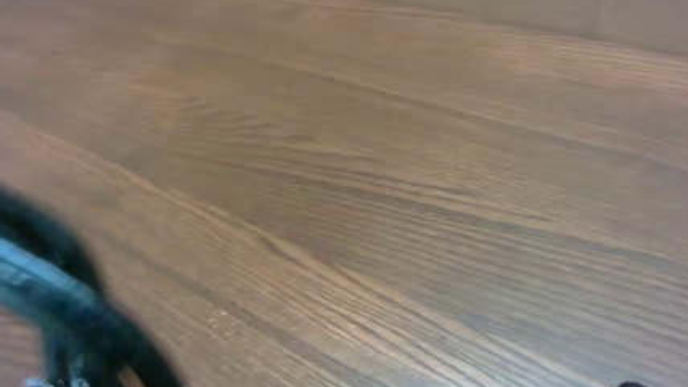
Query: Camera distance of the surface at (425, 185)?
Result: 0.489 metres
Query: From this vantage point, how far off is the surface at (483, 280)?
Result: 0.417 metres
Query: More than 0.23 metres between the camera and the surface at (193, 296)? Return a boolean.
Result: True
